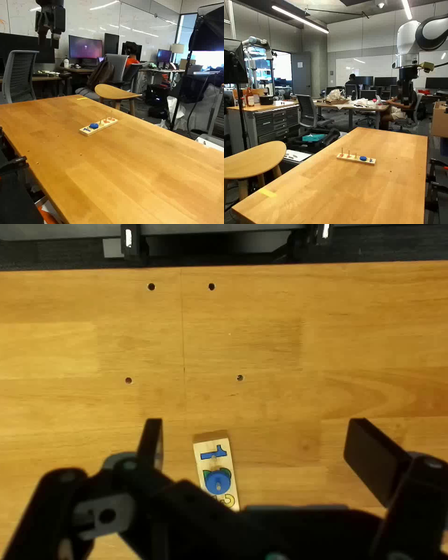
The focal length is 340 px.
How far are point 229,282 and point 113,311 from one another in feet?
0.533

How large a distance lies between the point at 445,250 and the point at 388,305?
1211 mm

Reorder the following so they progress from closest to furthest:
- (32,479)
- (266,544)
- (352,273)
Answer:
1. (266,544)
2. (352,273)
3. (32,479)

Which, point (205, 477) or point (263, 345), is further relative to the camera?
point (205, 477)

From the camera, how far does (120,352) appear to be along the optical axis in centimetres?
47.2

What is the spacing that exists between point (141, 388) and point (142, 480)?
0.397 meters

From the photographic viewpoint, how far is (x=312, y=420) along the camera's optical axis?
1.709ft

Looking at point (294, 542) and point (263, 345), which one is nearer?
point (294, 542)

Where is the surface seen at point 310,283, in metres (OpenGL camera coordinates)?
(0.116, 0.146, -0.472)

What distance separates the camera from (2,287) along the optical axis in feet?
1.437

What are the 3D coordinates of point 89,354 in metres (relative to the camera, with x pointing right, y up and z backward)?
(-0.189, 0.054, -0.468)

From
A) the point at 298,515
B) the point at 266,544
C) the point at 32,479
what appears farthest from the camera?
the point at 32,479

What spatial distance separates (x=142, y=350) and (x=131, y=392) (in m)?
0.064

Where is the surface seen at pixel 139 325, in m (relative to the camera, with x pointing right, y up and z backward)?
(-0.117, 0.092, -0.465)

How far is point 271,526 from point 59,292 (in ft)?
1.504

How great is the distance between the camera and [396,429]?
536mm

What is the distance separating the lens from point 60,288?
0.444m

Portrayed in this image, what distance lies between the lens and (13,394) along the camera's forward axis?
0.473 metres

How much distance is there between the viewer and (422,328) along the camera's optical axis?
0.500 m

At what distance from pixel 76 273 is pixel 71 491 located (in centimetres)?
42.4

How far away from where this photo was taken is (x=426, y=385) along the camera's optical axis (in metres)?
0.522

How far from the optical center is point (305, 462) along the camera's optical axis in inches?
21.18

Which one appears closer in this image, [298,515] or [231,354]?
[298,515]
